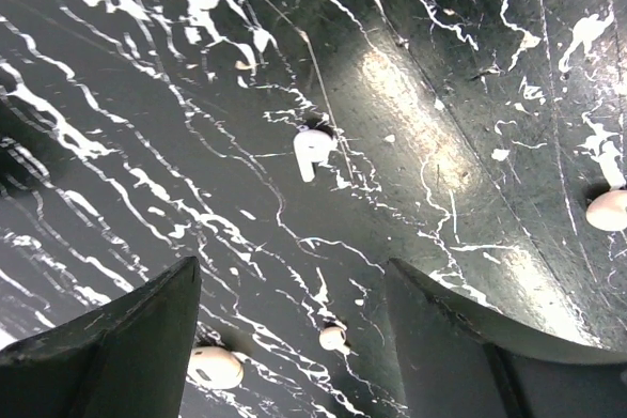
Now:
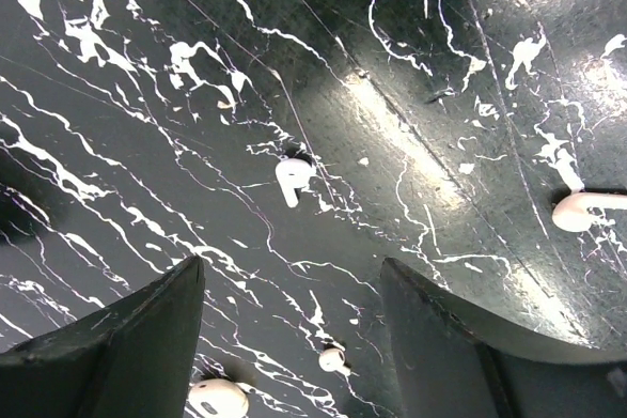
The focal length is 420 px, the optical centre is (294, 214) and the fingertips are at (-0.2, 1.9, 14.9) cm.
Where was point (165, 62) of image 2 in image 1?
[181, 13]
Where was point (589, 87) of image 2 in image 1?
out of view
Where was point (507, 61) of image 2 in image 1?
[565, 39]
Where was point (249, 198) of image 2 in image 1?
[262, 168]
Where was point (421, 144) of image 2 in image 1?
[454, 125]
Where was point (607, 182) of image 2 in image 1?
out of view
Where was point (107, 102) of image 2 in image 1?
[115, 53]
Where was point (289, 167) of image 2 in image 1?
[309, 139]
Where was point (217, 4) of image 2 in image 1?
out of view
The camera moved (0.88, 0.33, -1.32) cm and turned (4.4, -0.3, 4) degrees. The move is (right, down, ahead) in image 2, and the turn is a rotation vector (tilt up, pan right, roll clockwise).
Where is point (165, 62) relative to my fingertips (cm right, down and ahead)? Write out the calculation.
Match in image 1: (181, 13)
Lens distortion: small
Without the rotation = (181, 13) rotated by (-4.4, 0.3, -4) degrees = (175, 59)
Shift in x = 175 - 165 = 10 px
Pixels from centre = 175 - 294 = -119 px
Depth = (focal length * move right - pixels from centre * move ahead) / shift = (420 * 0.88 - (-119) * (-1.32)) / 10 = (369.6 - 157.08) / 10 = 212.52 / 10 = 21.3 cm
Right of the camera = (x - centre x) * depth / focal length = (165 - 294) * 21.3 / 420 = -6.5 cm
Down from the camera = (y - centre y) * depth / focal length = (62 - 214) * 21.3 / 420 = -7.7 cm
Offset = (right, down, depth) - fingertips = (-6.5, -7.7, 21.3) - (-0.2, 1.9, 14.9) = (-6.3, -9.6, 6.4) cm
Between the fingers? no
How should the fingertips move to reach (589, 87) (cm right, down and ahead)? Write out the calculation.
Match in image 1: out of view, so can't triangulate
Depth by eye: about 16.6 cm
Right of the camera: about 11.8 cm
Down from the camera: about -5.1 cm
Offset = (right, down, depth) - fingertips = (11.8, -5.1, 16.6) - (-0.2, 1.9, 14.9) = (12.0, -7.0, 1.7) cm
Between the fingers? no
